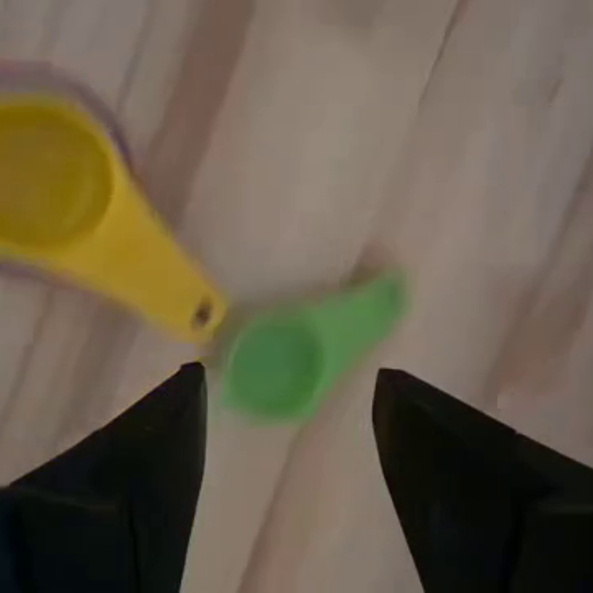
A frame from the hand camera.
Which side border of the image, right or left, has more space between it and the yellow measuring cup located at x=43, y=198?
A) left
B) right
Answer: B) right
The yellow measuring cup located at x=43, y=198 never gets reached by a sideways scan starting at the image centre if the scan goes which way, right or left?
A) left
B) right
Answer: B) right
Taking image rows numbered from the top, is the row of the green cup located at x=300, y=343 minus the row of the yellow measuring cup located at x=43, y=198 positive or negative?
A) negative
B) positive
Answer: B) positive
